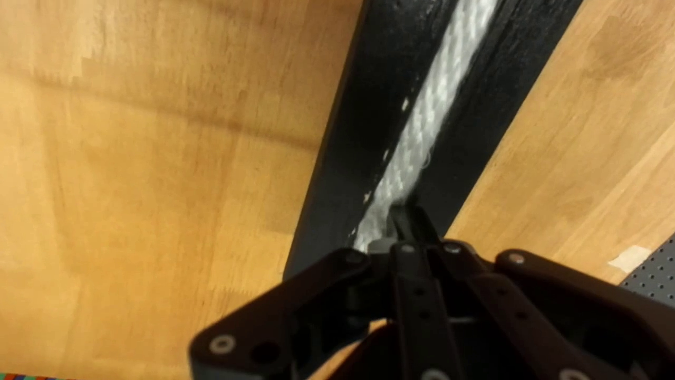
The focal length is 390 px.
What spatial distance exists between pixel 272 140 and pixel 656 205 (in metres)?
0.253

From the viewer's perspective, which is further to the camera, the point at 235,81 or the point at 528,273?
the point at 235,81

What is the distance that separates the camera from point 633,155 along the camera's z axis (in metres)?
0.231

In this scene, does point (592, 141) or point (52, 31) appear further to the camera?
point (592, 141)

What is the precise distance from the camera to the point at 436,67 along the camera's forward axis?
0.436ft

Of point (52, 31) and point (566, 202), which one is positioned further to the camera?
point (566, 202)

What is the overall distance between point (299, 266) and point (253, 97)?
0.287ft

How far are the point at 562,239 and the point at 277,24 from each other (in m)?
0.233

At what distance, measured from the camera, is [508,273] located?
115 mm

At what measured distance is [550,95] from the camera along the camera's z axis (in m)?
0.205

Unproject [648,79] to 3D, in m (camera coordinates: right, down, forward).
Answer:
(0.163, -0.059, 0.204)

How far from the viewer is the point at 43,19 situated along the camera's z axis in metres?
0.169

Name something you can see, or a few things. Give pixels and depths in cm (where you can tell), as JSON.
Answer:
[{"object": "bar", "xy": [368, 105], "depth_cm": 13.9}, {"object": "string", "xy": [422, 126]}]

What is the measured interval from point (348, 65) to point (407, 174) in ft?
0.165

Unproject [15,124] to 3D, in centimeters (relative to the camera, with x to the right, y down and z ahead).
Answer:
(-16.4, -3.5, 19.6)

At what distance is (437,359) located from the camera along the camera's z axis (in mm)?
72

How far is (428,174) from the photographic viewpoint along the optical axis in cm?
15.9

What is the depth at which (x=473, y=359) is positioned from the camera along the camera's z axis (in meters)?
0.083
